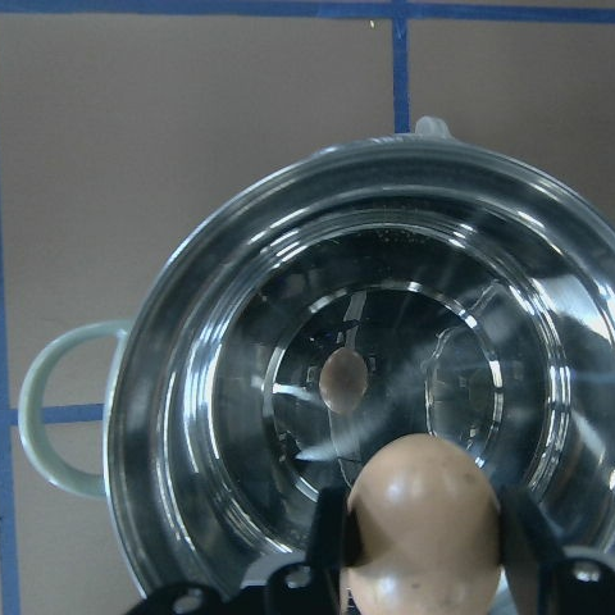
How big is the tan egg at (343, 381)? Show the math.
True size: about 3.6 cm
Edges: (343, 347), (343, 413)
Apparent size = 413 - 347 = 66 px
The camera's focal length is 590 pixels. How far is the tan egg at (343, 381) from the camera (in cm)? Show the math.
Distance from the camera = focal length * true size / apparent size = 590 * 3.6 / 66 = 32.2 cm
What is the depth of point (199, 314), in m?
0.247
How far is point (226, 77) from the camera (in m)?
0.353
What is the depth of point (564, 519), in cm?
28.9
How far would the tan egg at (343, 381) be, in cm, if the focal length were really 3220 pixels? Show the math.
Distance from the camera = focal length * true size / apparent size = 3220 * 3.6 / 66 = 175.6 cm
